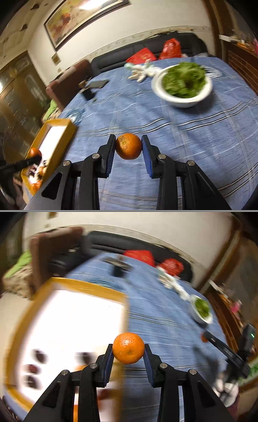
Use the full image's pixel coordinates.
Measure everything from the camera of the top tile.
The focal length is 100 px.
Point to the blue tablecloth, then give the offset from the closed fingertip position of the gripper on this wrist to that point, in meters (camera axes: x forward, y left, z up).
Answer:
[185,137], offset (0.035, -0.111, -0.013)

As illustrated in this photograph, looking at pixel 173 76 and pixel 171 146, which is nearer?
pixel 171 146

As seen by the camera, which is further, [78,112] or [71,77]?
[71,77]

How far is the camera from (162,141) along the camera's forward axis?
0.180 meters

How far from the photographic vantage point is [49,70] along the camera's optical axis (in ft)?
6.583

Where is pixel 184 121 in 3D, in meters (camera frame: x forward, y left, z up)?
(0.190, -0.123, -0.022)

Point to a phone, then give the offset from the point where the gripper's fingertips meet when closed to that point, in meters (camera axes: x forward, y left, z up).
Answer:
(96, 84), offset (0.424, 0.183, 0.199)

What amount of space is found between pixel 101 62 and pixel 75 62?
0.864 metres

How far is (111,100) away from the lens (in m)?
0.356

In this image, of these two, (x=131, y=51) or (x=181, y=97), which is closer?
(x=181, y=97)

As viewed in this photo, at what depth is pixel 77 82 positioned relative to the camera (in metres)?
1.426

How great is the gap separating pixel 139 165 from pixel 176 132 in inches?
3.78

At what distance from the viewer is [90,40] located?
4.542ft

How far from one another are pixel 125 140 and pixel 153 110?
154mm

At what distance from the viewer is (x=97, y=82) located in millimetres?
565

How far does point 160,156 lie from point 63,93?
151.2 cm

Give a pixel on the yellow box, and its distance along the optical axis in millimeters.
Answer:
[64, 134], 265 millimeters

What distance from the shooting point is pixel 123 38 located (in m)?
1.277

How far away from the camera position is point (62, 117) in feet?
1.405

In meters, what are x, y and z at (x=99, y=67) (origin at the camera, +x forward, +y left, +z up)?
(1.471, 0.460, 0.722)
